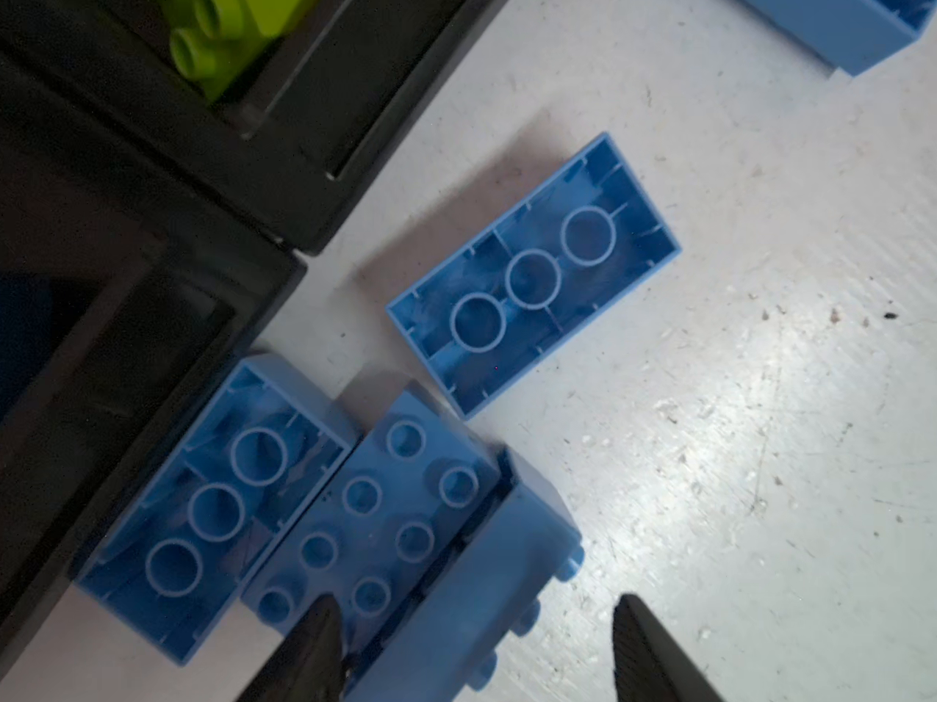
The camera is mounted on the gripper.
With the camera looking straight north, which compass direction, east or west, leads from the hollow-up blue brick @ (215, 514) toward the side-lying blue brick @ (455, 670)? east
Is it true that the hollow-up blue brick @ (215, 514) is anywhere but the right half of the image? yes
